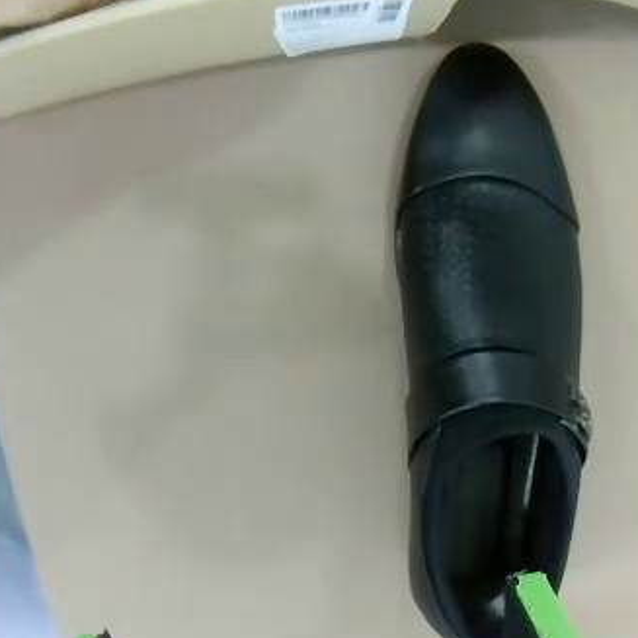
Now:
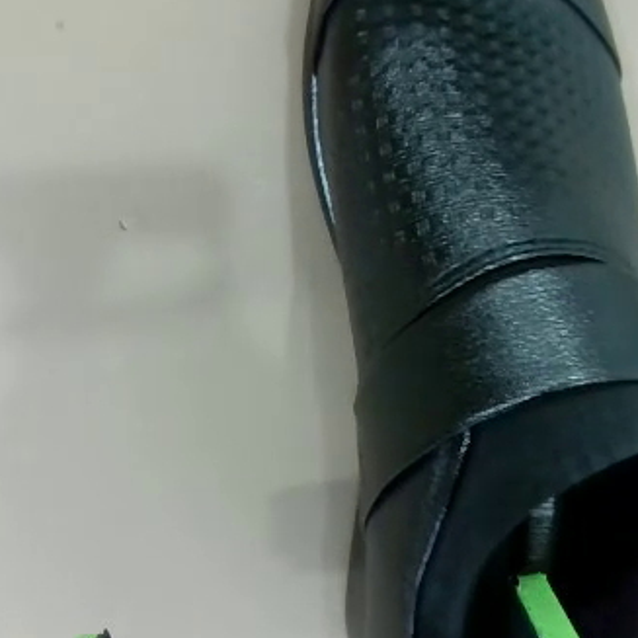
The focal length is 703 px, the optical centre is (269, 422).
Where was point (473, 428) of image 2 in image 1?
[444, 419]
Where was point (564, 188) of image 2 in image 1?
[511, 308]
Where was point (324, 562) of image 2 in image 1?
[403, 503]
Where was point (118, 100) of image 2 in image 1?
[295, 243]
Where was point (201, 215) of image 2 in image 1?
[340, 306]
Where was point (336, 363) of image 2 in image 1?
[412, 389]
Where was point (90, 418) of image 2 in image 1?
[276, 412]
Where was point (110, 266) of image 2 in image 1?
[290, 332]
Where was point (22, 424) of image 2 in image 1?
[238, 414]
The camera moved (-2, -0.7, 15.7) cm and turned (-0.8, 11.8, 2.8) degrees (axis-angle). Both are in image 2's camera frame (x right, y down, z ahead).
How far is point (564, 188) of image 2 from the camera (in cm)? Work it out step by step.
Match in image 1: (511, 308)
Lens distortion: too large to triangulate
Depth ~ 12.6 cm
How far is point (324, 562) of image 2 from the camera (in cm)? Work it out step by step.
Match in image 1: (403, 503)
Lens distortion: small
Corrected for the turn = (403, 503) rotated by (0.8, -11.8, -2.8) degrees = (260, 489)
Shift in y = 489 - 562 = -73 px
Pixels from centre = 489 - 422 = 67 px
Depth = (focal length * move down - pixels from centre * move ahead) / shift = (703 * (-0.7) - 67 * 15.7) / (-73) = (-492.1 - 1051.9) / (-73) = -1544 / (-73) = 21.2 cm
